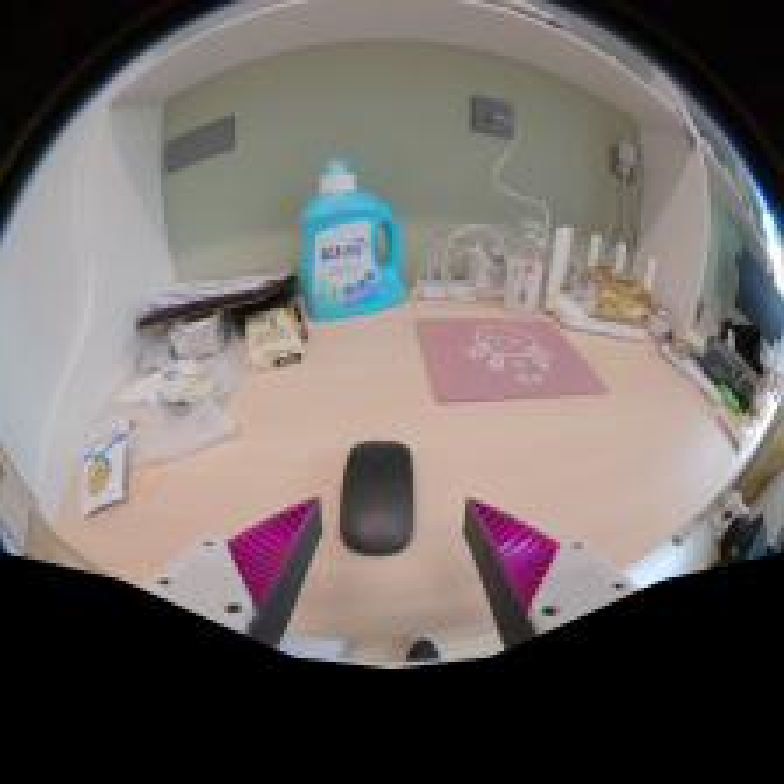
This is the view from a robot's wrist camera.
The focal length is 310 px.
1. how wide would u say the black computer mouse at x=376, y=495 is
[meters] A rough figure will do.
0.05 meters
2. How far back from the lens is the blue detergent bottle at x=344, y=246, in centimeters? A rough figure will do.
44 centimeters
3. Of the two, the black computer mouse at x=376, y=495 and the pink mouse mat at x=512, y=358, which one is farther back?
The pink mouse mat
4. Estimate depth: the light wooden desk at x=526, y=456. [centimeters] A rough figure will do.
28 centimeters
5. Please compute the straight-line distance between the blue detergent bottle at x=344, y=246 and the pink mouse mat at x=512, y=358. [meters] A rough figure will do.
0.31 meters
